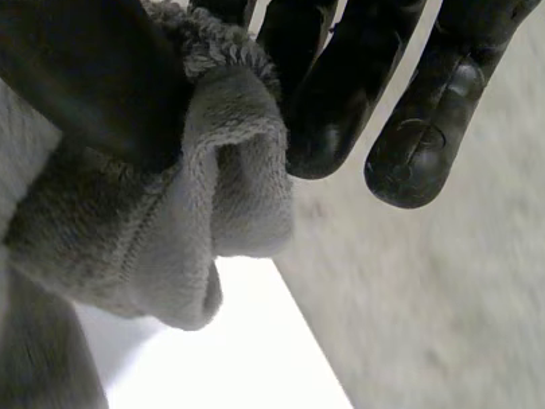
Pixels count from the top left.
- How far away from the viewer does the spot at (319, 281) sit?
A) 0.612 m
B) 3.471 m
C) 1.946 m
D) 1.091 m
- A) 0.612 m
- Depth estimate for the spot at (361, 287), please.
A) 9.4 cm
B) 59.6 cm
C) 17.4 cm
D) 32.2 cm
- B) 59.6 cm
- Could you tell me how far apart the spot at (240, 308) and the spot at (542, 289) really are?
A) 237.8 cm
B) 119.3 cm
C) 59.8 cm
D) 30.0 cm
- D) 30.0 cm
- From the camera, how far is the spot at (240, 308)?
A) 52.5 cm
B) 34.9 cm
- A) 52.5 cm
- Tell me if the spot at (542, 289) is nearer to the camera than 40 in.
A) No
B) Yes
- B) Yes
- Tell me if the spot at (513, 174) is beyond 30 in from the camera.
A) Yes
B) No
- B) No
